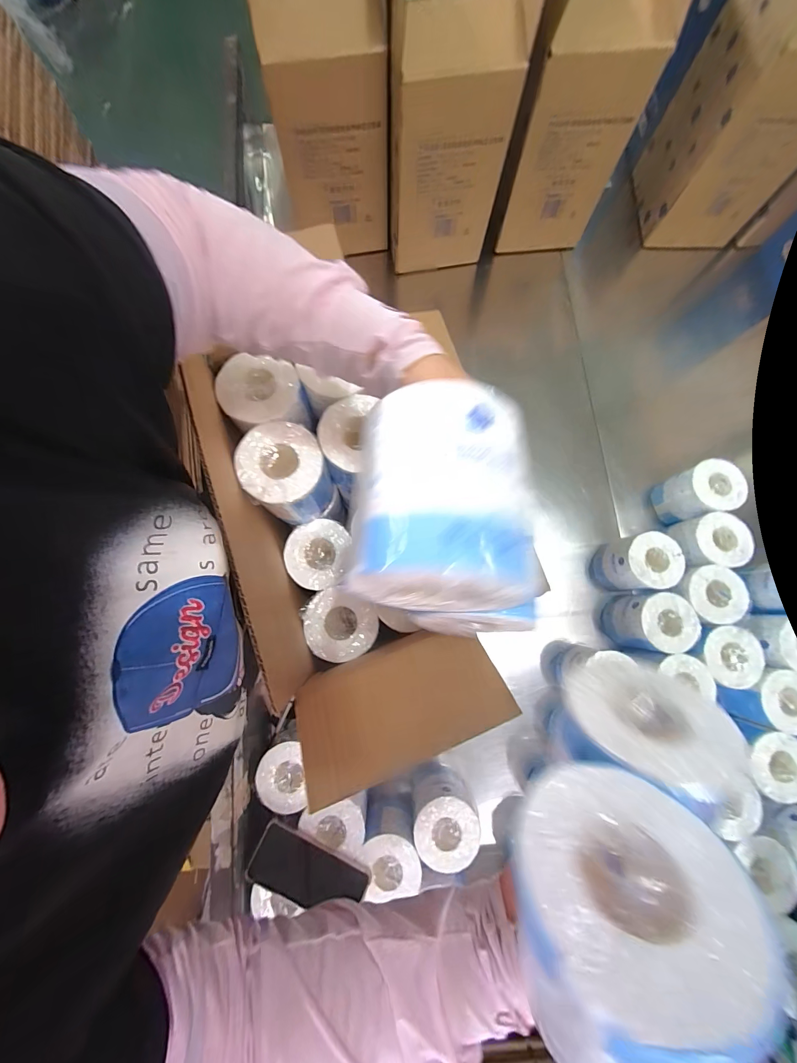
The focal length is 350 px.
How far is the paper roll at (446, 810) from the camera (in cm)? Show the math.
Opposite edges: (440, 762), (444, 875)
Actual size ≈ 18.3 cm
Size in pixels = √((444 − 440)² + (875 − 762)²) = 113 px
Distance from the camera = focal length × actual size ÷ size in pixels = 350 × 18.3 ÷ 113 = 56.7 cm
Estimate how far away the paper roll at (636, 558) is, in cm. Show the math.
Opposite edges: (588, 563), (686, 561)
Actual size ≈ 18.4 cm
Size in pixels = √((686 − 588)² + (563 − 561)²) = 98 px
Distance from the camera = focal length × actual size ÷ size in pixels = 350 × 18.4 ÷ 98 = 65.7 cm
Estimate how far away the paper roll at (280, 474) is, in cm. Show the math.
Opposite edges: (235, 475), (331, 475)
Actual size ≈ 12.4 cm
Size in pixels = 331 − 235 = 96 px
Distance from the camera = focal length × actual size ÷ size in pixels = 350 × 12.4 ÷ 96 = 45.2 cm
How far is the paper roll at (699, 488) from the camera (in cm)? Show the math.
Opposite edges: (649, 501), (746, 480)
Actual size ≈ 19.6 cm
Size in pixels = √((746 − 649)² + (501 − 480)²) = 99 px
Distance from the camera = focal length × actual size ÷ size in pixels = 350 × 19.6 ÷ 99 = 69.3 cm
